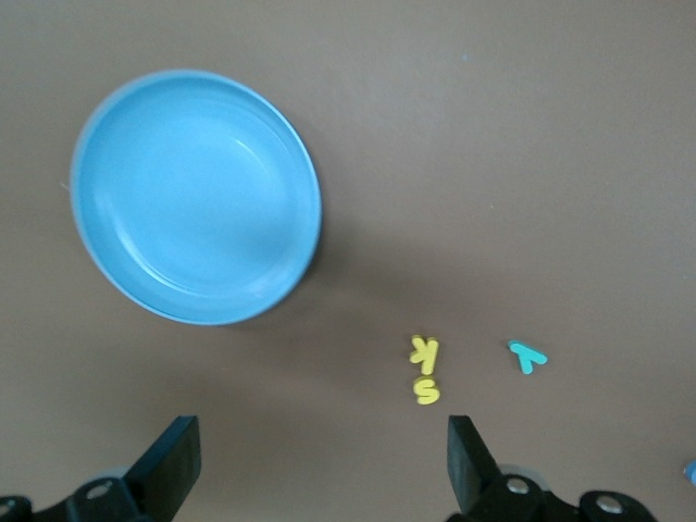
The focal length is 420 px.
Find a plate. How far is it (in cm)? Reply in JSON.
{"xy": [196, 197], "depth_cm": 35.1}
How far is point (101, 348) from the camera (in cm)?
39.3
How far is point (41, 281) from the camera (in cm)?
38.1
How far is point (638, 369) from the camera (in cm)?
37.3
